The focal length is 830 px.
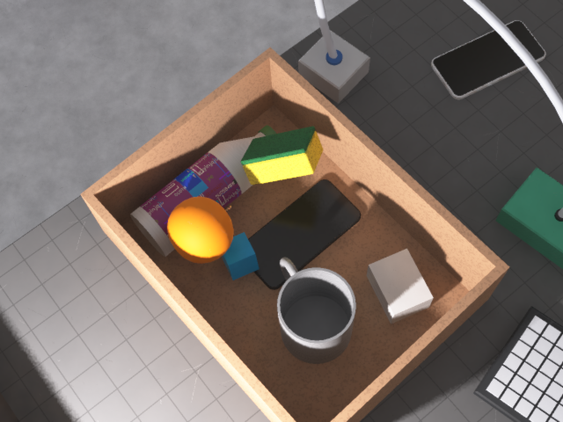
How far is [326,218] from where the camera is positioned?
1065mm

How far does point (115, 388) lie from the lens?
100.0 centimetres

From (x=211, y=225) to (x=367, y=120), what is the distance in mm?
304

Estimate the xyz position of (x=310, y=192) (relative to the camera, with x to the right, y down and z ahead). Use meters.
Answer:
(0.039, -0.024, 1.080)

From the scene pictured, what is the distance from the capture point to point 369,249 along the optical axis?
1055 mm

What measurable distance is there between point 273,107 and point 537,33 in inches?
15.46

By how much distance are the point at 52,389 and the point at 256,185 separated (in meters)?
0.364

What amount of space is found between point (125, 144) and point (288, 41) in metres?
0.463

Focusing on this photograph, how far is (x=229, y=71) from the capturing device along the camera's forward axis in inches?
76.89

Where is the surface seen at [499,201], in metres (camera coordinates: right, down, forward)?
(0.284, -0.012, 1.078)

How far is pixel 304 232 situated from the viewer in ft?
3.474

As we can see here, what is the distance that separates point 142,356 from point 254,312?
148mm

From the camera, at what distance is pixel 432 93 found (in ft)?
3.758

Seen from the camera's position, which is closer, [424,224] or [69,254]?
[424,224]

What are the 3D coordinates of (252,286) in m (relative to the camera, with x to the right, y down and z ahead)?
(-0.037, 0.095, 1.041)

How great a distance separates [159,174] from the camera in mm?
1052

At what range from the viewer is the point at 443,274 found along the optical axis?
103.9 cm

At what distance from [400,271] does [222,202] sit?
238mm

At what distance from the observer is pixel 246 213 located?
3.547 ft
